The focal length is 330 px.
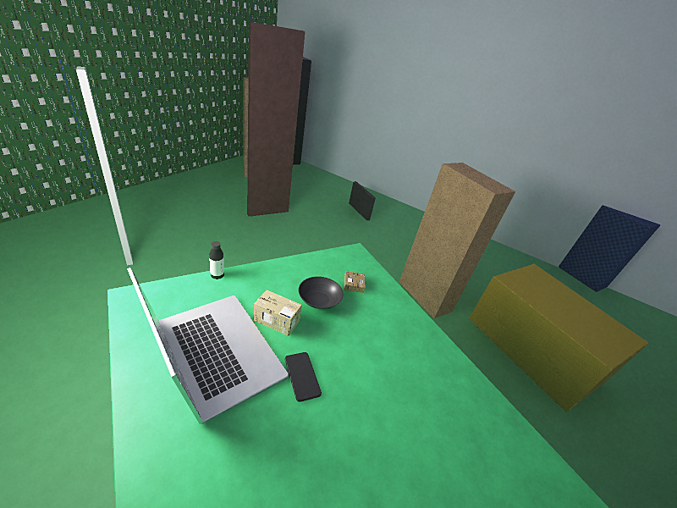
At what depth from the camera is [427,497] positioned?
2.399 ft

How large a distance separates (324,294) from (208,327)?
40.2 centimetres

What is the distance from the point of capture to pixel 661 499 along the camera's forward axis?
1662 mm

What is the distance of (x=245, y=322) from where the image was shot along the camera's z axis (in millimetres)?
1020

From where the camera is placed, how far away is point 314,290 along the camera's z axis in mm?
1196

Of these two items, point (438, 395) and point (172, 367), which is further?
point (438, 395)

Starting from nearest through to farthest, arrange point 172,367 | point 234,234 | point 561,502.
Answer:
point 172,367 < point 561,502 < point 234,234

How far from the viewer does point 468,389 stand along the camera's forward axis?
0.97 meters

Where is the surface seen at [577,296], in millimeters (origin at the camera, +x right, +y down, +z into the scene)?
(1608, 287, 2225)

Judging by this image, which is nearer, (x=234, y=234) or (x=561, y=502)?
(x=561, y=502)

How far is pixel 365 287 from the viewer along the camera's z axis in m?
1.22

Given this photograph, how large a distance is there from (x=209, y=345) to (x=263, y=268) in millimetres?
388

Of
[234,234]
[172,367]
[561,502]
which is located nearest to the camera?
[172,367]

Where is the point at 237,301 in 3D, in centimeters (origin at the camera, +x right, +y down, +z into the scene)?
(-33.1, 15.6, 108.1)

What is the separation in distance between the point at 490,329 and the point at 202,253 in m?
2.22

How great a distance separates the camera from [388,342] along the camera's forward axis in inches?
42.01

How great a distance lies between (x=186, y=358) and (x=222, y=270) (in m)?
0.35

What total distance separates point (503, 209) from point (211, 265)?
1.70 metres

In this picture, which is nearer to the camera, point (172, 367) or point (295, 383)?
point (172, 367)

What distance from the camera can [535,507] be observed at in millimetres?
751

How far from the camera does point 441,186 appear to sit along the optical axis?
2163 mm

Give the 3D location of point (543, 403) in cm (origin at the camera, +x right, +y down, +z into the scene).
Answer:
(124.4, 90.5, 200.5)

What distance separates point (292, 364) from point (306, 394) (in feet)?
0.33
